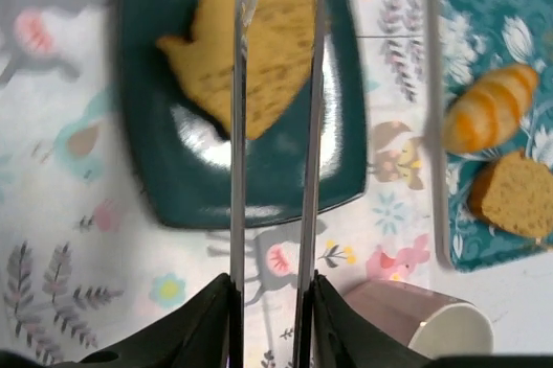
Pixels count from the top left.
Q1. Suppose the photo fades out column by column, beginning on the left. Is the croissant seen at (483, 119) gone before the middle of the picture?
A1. no

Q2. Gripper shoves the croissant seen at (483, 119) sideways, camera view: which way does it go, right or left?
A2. right

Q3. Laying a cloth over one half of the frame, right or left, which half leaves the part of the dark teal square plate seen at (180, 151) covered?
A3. left

